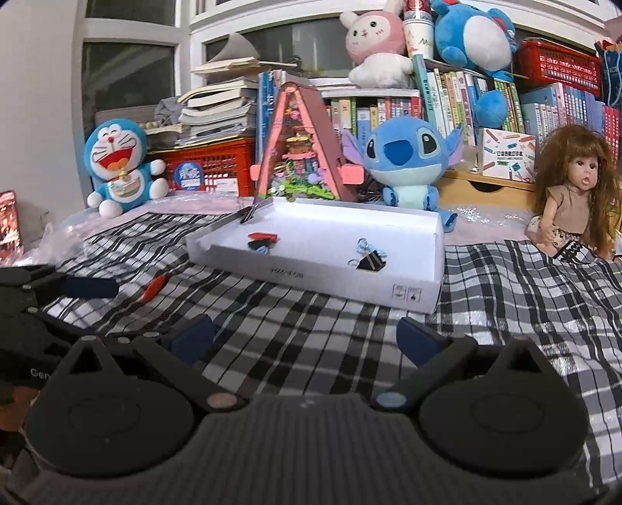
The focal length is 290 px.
Distance of the bluish handle seen at (x=371, y=249) from the lens (centimeters)? No need to be exact.
36 cm
Which of these two is further from the camera: the spot at pixel (x=522, y=93), the spot at pixel (x=275, y=354)?
The spot at pixel (x=522, y=93)
Give the 3D distance separating the bluish handle seen at (x=371, y=249) and the spot at pixel (x=450, y=327). Measure in centimeters. No need to be exact.
16 cm
distance camera the spot at pixel (x=456, y=99)
Measure in centimeters. No need to be exact.
49 cm
camera-to-spot at pixel (x=336, y=14) minus camera-to-spot at pixel (x=450, y=327) (centimeters)? No need to be exact.
39 cm
